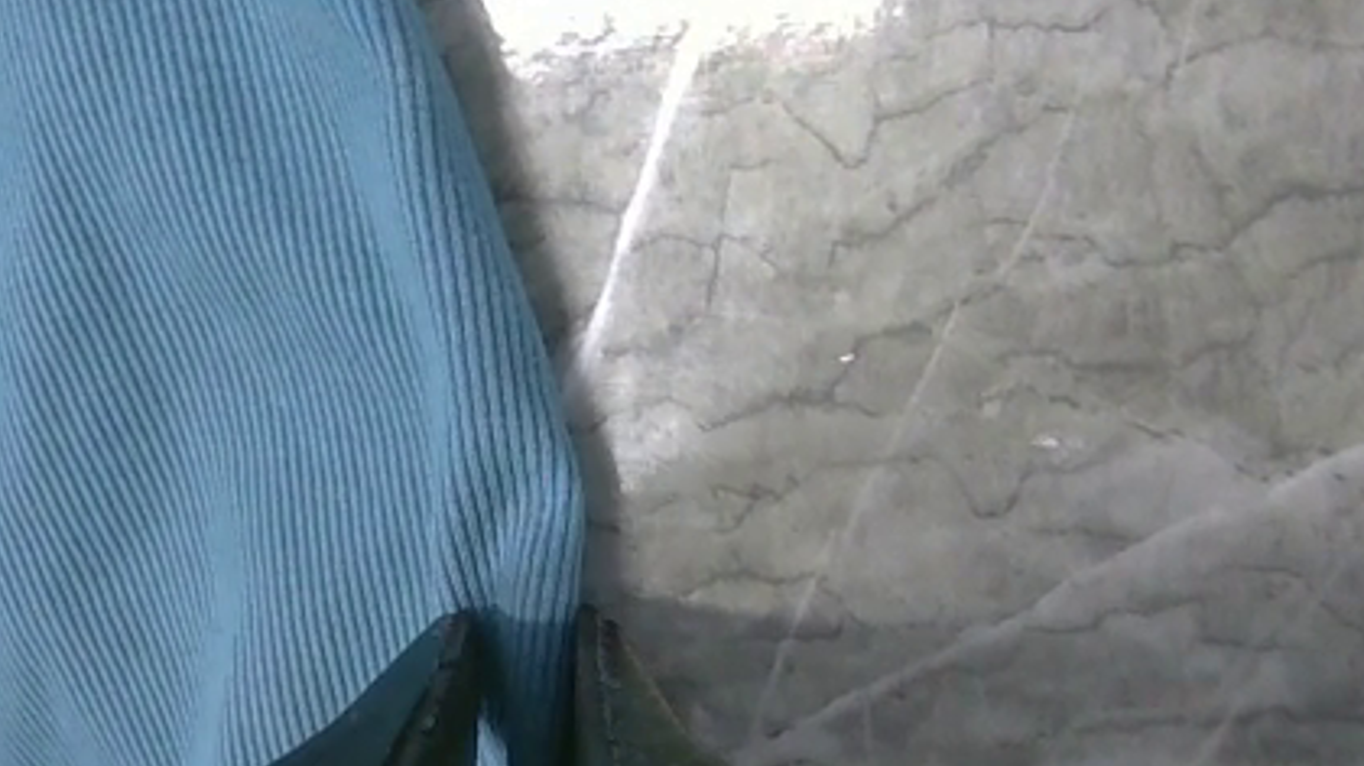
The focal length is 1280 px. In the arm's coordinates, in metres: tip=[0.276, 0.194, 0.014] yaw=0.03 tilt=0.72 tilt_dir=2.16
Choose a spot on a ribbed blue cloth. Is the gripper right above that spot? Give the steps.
Ribbed blue cloth: pixel (27, 378)
Spot straight below the gripper: (532, 644)
Error right in the picture ≈ -0.076 m
Error up in the picture ≈ 0.026 m
Picture right, in the arm's axes = (cos(yaw), sin(yaw)) = (cos(0.03), sin(0.03)) = (1.000, 0.030)
Picture up, in the arm's axes = (-sin(yaw), cos(yaw)) = (-0.030, 1.000)
Move = error right × picture right + error up × picture up = -0.076 × (1.000, 0.030) + 0.026 × (-0.030, 1.000) = (-0.077, 0.024) m
Goal = tip + move = (0.276, 0.194) + (-0.077, 0.024) = (0.199, 0.218) m
Length of the move = √((-0.077)² + 0.024²) = 0.081 m
Lined up (within 0.02 m)? 0.081 ≥ 0.02, so no
